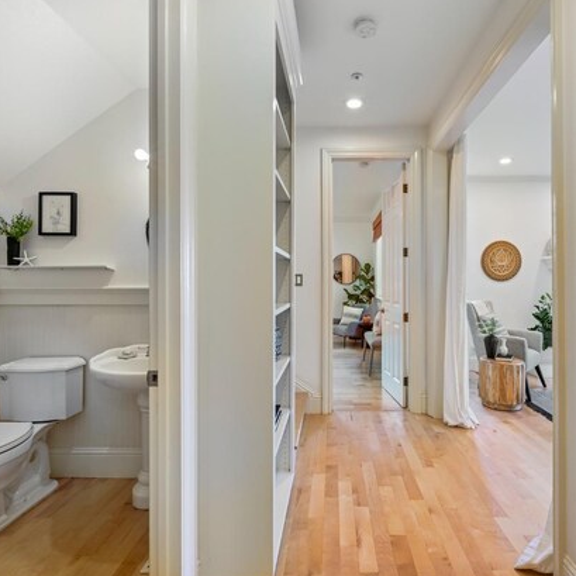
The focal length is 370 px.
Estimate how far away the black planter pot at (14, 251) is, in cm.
213.1
